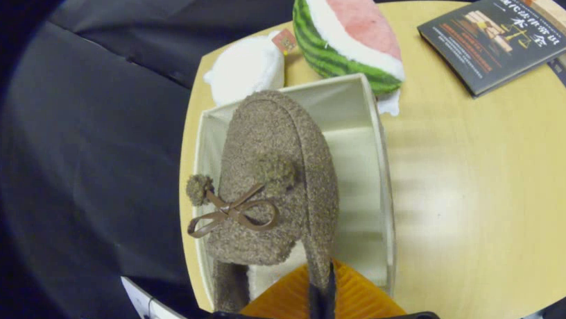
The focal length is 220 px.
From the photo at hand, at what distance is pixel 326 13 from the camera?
0.242m

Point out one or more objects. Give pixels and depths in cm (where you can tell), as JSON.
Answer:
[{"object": "brown fuzzy shoe", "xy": [275, 174]}, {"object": "round wooden table", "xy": [504, 187], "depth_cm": 19.0}, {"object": "watermelon plush", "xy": [348, 37], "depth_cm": 23.6}, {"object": "white plush", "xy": [245, 69], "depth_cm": 32.8}, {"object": "open cream storage box", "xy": [381, 153]}]

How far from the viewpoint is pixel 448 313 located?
0.175 m

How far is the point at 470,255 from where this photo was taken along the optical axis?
193 millimetres

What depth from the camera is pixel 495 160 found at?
8.17 inches

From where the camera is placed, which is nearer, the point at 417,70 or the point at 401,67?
the point at 401,67

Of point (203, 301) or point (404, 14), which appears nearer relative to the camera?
point (404, 14)

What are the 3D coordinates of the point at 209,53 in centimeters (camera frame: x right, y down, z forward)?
(-25.0, -37.7, 60.5)

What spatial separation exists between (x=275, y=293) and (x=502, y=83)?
393 mm

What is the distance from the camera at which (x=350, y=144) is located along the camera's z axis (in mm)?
313

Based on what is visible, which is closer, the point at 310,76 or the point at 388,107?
the point at 388,107

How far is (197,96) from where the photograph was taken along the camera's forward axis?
0.562m

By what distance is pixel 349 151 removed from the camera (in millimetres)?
312

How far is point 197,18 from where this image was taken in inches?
19.04

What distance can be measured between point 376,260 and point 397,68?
0.984 ft

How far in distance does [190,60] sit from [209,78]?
1.279ft

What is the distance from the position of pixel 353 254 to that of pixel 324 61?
1.018 feet

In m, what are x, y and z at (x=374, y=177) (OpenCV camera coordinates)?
(0.125, 0.029, 0.288)
